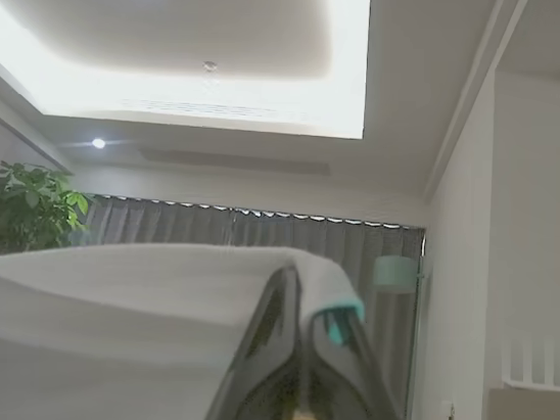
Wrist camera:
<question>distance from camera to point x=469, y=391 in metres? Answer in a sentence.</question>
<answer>I'd say 1.87 meters.</answer>
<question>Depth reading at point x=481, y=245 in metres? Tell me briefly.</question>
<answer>Estimated at 1.97 meters.</answer>
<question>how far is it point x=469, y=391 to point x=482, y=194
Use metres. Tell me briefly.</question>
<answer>Approximately 0.80 meters.</answer>
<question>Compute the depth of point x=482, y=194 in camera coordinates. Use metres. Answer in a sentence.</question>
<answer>Its depth is about 2.08 meters.</answer>
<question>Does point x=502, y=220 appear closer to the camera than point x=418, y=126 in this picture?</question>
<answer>Yes.</answer>
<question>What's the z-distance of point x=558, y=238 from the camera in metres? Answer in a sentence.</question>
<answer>Its depth is about 1.83 meters.</answer>
